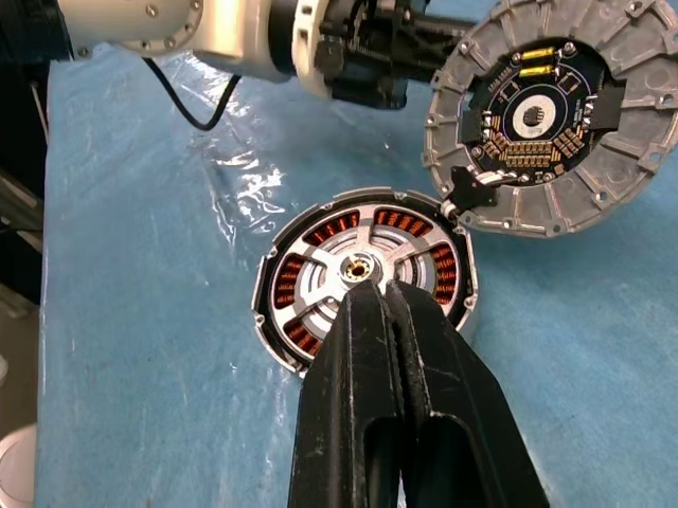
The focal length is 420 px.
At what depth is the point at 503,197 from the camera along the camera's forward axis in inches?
6.14

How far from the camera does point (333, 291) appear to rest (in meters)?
0.171

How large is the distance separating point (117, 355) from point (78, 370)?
23mm

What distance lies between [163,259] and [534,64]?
8.56 inches

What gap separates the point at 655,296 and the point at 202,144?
295mm

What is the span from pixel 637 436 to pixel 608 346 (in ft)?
0.105

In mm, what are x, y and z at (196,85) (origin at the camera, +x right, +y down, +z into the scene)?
(-127, -157, 380)

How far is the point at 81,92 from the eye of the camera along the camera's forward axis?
0.458 m

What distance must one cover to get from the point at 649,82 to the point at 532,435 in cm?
12.2

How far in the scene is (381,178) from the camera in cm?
24.2

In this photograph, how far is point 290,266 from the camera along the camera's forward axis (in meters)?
0.187

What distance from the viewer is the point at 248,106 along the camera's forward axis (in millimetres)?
334

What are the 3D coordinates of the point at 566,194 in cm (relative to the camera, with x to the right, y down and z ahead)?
(7.9, -2.1, 14.1)

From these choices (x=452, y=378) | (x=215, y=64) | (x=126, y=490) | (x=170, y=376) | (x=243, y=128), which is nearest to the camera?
(x=452, y=378)

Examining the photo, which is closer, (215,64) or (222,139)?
(215,64)

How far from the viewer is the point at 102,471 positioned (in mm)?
184

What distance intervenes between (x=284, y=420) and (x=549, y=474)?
10.0 centimetres

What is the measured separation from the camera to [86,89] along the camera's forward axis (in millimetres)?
458

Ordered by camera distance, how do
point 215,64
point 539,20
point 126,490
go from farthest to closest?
point 215,64 → point 126,490 → point 539,20

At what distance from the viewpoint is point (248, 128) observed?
1.032ft

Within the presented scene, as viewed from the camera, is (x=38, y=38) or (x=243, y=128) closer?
(x=38, y=38)

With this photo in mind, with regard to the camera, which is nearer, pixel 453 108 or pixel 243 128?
pixel 453 108

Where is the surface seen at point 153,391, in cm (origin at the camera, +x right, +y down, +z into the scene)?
(-8.8, 6.5, 20.1)
